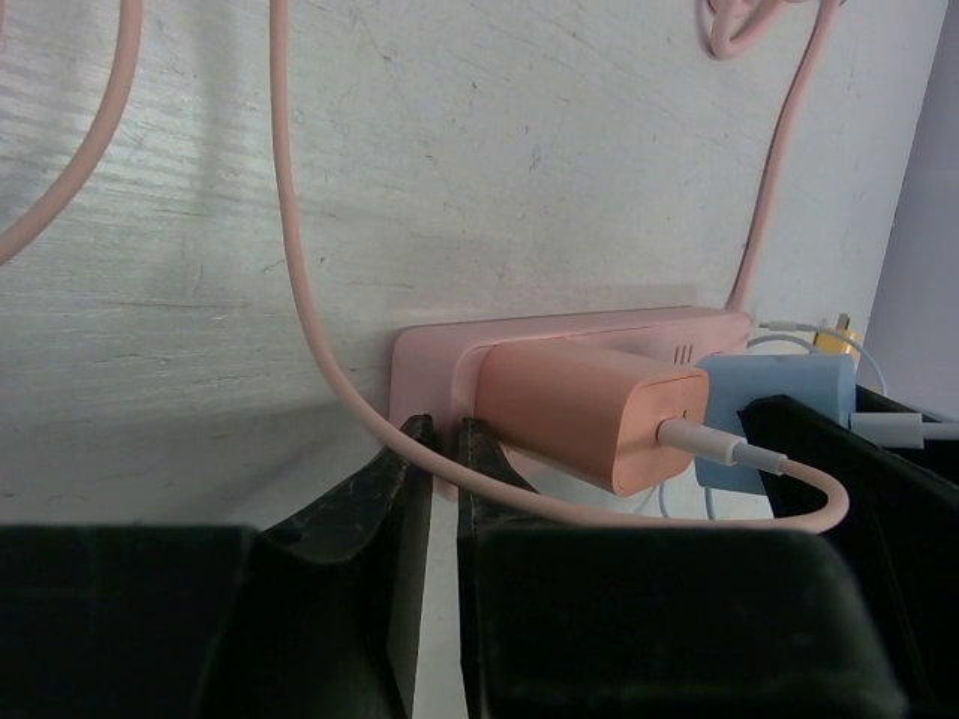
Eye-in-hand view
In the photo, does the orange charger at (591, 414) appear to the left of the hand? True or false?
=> False
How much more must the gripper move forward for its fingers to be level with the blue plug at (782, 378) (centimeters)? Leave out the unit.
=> 2.4
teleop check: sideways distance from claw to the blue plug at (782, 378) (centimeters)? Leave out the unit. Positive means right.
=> 9.6
